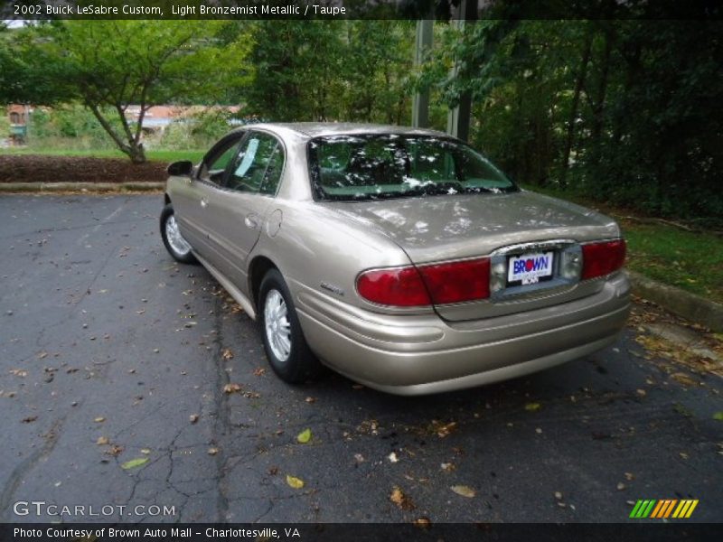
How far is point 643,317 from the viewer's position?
172 inches

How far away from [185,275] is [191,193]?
105cm

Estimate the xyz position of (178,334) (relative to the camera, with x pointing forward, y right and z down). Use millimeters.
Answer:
(4031, -1393, 485)

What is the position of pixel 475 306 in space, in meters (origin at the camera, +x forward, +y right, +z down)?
(2.46, 0.53, 0.17)

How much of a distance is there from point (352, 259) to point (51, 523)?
1680 millimetres

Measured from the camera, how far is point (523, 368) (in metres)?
2.61

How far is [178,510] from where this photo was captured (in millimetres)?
2250

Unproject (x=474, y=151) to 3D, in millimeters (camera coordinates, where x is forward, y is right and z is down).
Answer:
(3826, 820, -865)

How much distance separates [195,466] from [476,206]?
1.97m

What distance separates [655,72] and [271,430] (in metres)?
7.89

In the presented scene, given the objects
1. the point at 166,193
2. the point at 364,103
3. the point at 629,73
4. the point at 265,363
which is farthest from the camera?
the point at 364,103

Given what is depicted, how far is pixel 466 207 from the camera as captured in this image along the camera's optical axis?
2916 millimetres

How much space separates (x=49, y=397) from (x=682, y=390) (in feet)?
12.5

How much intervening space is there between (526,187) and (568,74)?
227 cm

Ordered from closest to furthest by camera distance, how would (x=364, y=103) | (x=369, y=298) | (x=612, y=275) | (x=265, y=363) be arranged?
1. (x=369, y=298)
2. (x=612, y=275)
3. (x=265, y=363)
4. (x=364, y=103)

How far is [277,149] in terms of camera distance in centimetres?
351

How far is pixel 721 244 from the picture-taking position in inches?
241

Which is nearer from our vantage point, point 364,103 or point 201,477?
point 201,477

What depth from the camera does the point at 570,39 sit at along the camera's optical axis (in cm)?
906

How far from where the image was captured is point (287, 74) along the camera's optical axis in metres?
13.6

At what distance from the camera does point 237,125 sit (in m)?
16.2

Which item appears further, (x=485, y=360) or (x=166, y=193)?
(x=166, y=193)
